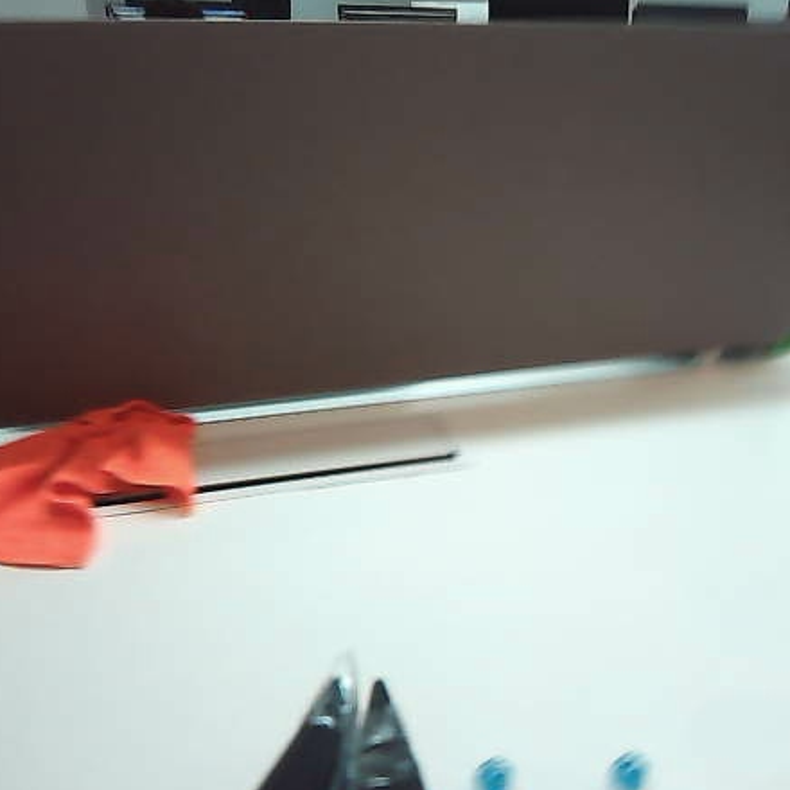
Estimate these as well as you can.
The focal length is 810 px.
The gripper is lined up with the blue dice at x=496, y=771 once it moves 3.6cm right and 25.0cm down.
The remaining forward travel before the fingers are even with the blue dice at x=496, y=771 is 17.4cm.
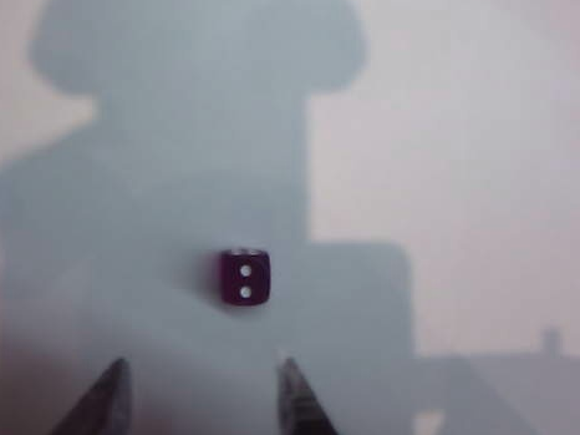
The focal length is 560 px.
The remaining forward travel before the fingers are even with the purple dice is 3.5cm.
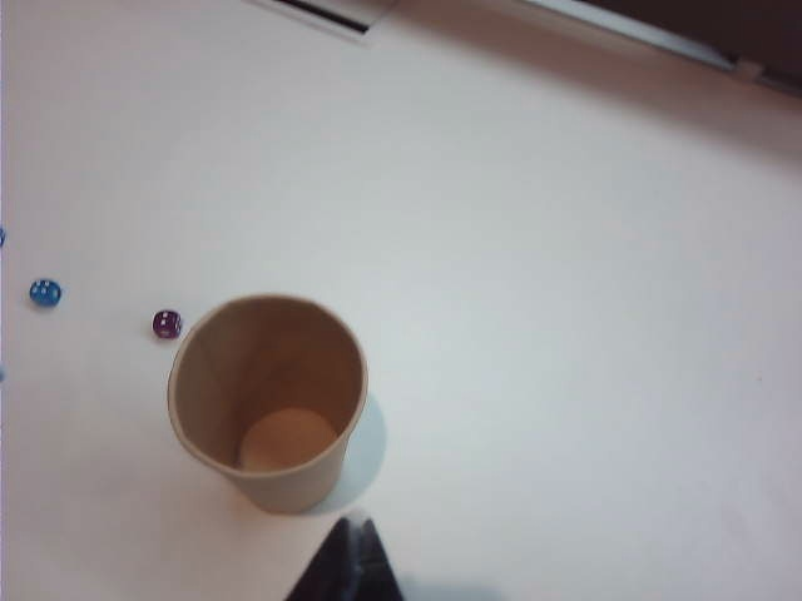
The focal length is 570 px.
The remaining forward travel before the fingers are even with the die at x=45, y=291 is 21.1cm.
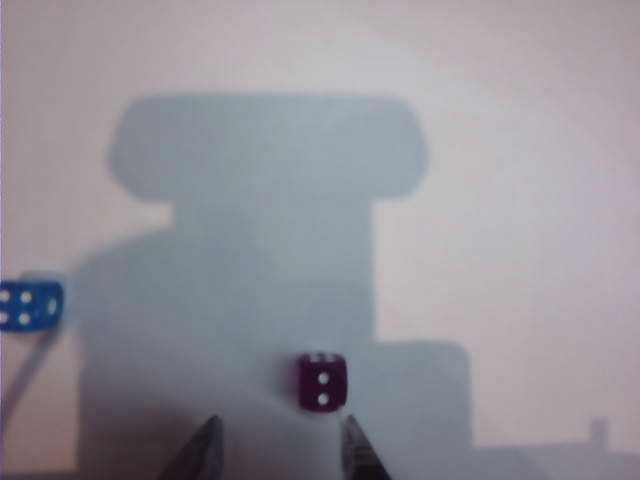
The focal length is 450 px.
The remaining forward travel before the fingers are even with the die at x=30, y=304 is 1.8cm.
